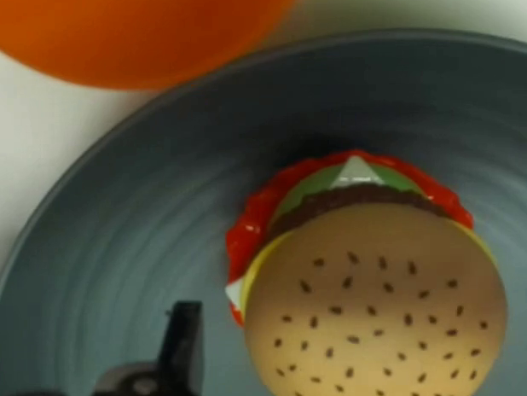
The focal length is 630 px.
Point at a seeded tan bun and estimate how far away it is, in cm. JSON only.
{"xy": [376, 304], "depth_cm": 14.7}
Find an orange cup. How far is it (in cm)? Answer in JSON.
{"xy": [118, 9], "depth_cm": 16.4}
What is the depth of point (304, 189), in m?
0.177
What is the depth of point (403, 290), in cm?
14.6
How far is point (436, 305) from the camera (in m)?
0.147
